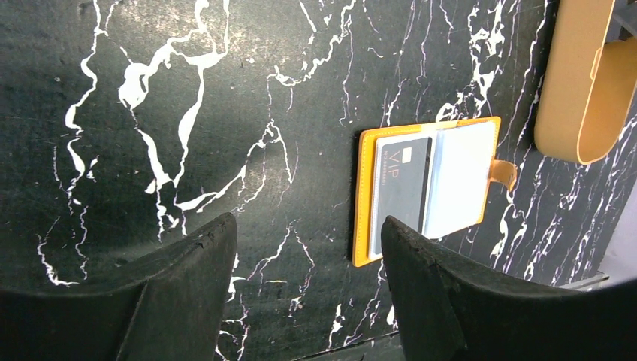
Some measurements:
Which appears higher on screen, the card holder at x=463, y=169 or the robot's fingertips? The card holder at x=463, y=169.
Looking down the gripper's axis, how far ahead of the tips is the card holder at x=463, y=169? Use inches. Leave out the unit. 4.0
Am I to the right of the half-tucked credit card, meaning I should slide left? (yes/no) No.
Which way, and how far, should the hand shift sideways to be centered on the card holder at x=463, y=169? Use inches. 5.1 to the right
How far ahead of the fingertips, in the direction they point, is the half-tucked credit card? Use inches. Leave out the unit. 3.3
